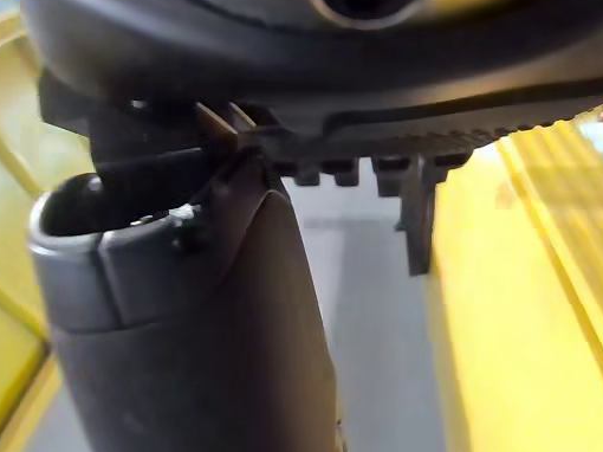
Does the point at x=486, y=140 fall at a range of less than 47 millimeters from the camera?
No
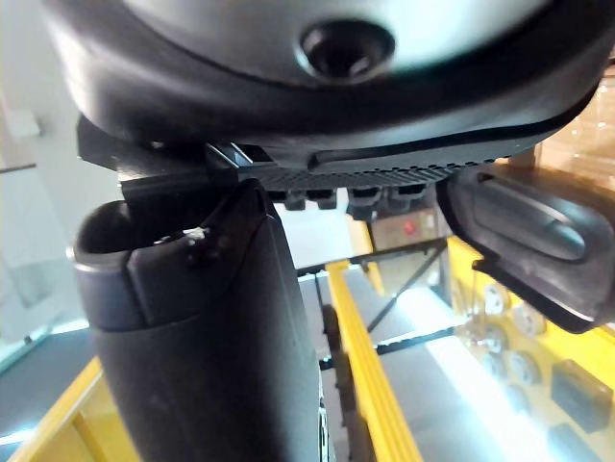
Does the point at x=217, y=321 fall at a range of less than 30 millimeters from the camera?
No
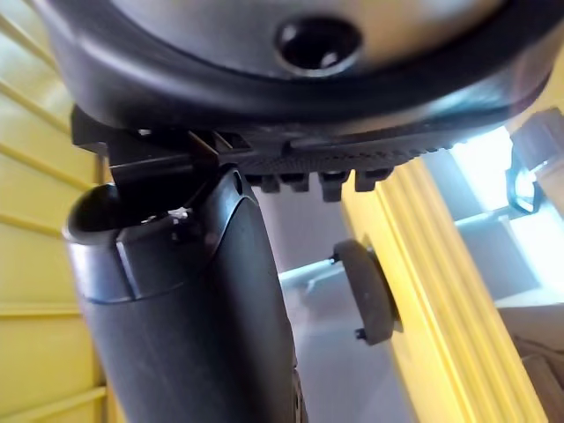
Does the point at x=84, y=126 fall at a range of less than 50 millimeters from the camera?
No
